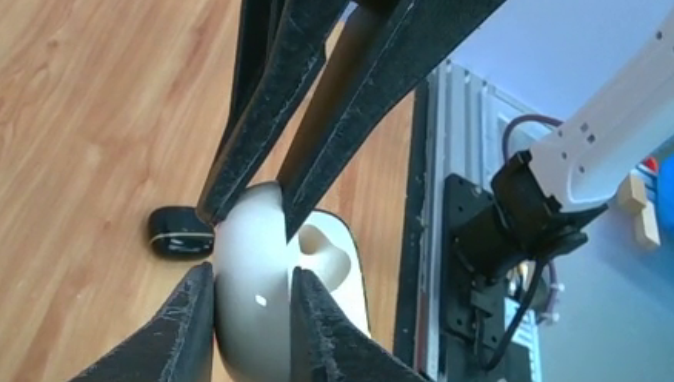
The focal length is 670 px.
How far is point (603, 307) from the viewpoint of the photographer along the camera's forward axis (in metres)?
0.779

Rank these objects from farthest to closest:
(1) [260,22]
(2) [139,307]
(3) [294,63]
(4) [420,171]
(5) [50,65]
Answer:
(4) [420,171] → (5) [50,65] → (2) [139,307] → (1) [260,22] → (3) [294,63]

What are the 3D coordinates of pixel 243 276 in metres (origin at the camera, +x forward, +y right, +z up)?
(0.142, -0.020, -0.018)

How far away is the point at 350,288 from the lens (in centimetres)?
16.9

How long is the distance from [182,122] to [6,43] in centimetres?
16.2

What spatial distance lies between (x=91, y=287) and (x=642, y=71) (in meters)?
0.413

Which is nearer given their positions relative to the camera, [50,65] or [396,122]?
[50,65]

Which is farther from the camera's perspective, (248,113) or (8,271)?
(8,271)

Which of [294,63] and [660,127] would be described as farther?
[660,127]

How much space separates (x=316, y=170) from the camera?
0.150m

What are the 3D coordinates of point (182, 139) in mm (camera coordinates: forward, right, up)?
(579, -138, 46)

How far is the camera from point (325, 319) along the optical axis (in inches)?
4.32

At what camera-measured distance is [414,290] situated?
0.637m

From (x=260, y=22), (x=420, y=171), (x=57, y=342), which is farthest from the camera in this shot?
(x=420, y=171)

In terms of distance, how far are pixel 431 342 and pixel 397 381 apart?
0.535 m

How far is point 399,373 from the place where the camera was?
90 mm

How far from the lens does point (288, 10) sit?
13.9 centimetres

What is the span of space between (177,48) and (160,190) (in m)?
0.173

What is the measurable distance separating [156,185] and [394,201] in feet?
0.842

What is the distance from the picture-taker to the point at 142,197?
0.521 meters

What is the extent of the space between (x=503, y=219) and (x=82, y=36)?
418mm

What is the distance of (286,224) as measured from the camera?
0.155m

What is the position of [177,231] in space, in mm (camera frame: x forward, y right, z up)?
(495, -122, -31)
